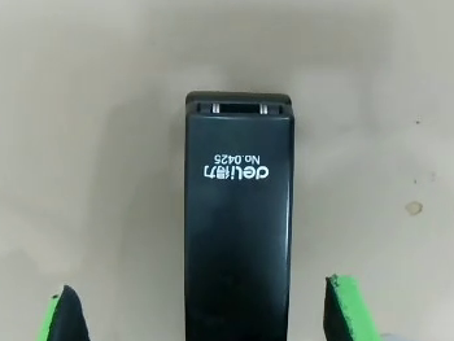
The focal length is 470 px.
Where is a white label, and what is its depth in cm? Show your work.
Position in the image: (228, 166)
Edges: (204, 166), (266, 166)
Size in the image = 266 - 204 = 62 px
Physical size ~ 1.5 cm
Depth = focal length * physical size / size in the image = 470 * 1.5 / 62 = 11.4 cm
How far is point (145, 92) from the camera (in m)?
0.143
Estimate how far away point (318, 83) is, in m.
0.144
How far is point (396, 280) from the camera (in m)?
0.167
